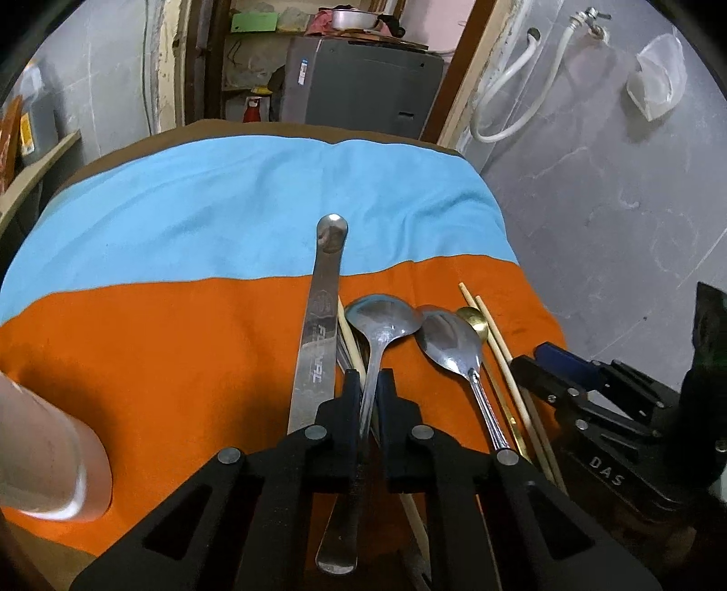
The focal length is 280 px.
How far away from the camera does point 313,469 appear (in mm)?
68

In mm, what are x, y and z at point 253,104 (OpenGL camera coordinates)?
(-575, 1043, -1075)

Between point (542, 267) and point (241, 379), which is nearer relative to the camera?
point (241, 379)

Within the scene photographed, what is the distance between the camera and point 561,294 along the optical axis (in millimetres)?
549

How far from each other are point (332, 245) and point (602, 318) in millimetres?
604

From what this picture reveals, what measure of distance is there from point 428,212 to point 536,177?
56.0 cm

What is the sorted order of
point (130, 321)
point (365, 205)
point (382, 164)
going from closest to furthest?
point (130, 321) → point (365, 205) → point (382, 164)

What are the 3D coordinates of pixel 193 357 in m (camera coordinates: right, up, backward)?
(-0.085, -0.025, -0.117)

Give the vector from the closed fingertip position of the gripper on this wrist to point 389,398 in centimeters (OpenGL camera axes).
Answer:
(0.9, 0.0, 2.9)

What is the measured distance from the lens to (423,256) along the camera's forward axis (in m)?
0.200

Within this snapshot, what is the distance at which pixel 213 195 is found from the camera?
16.8cm

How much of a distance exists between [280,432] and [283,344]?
0.045 metres

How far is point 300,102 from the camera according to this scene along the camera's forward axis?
78.3 cm

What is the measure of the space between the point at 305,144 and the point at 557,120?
25.01 inches

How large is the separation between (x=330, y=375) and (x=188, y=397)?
0.231ft

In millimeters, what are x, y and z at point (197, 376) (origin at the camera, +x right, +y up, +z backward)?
(-80, -33, -113)

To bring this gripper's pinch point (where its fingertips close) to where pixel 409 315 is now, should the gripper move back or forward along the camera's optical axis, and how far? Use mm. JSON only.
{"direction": "forward", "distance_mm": 24}

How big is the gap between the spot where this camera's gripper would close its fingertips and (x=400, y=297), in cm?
6.4

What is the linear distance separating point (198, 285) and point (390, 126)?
1.053m

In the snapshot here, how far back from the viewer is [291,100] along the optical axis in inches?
33.49

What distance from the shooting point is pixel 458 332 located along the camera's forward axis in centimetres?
15.9

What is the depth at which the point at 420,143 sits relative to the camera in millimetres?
279

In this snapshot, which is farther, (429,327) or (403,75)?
(403,75)

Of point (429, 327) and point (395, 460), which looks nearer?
point (395, 460)

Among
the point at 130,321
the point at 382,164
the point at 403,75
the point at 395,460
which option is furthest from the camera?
the point at 403,75

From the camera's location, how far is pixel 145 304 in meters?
0.120

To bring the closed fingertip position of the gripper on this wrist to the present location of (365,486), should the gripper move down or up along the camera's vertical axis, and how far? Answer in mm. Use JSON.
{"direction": "down", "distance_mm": 44}
